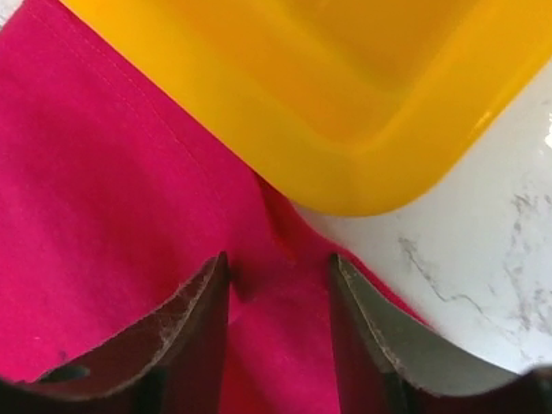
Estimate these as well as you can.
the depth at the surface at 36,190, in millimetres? Around 170 mm
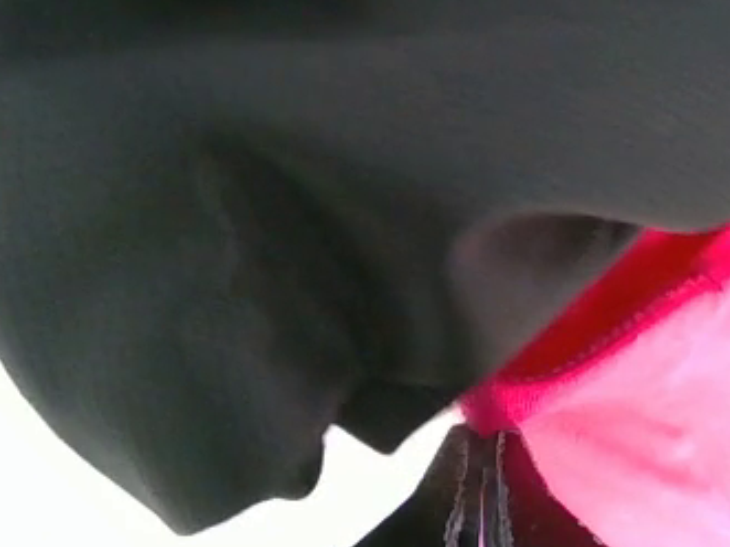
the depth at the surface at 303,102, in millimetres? Around 96 mm
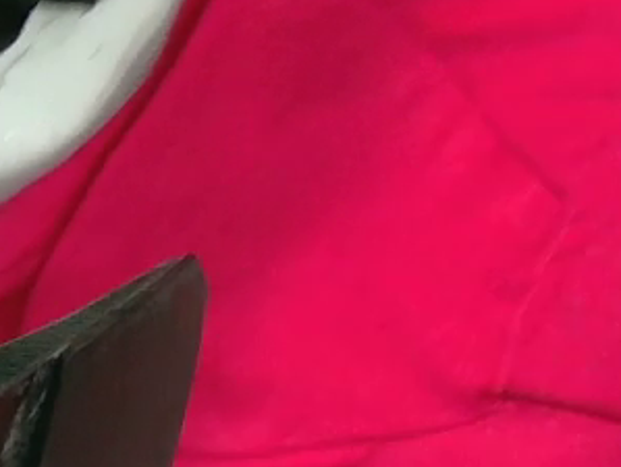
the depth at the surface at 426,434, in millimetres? Around 353 mm
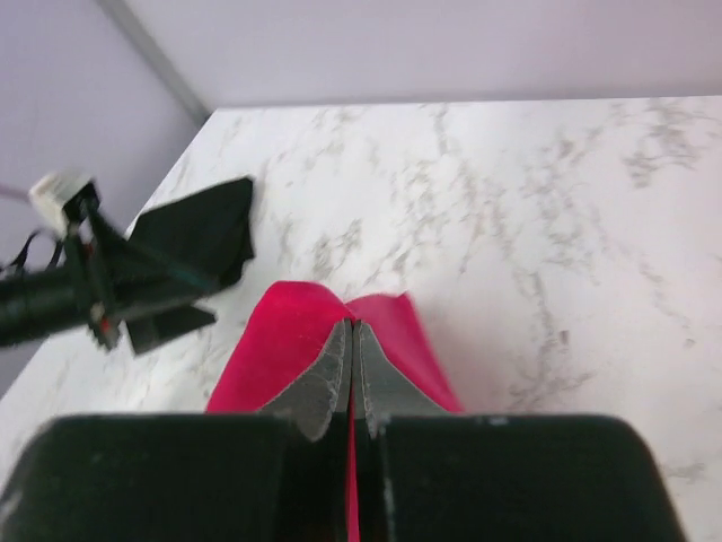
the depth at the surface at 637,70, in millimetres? Around 493 mm
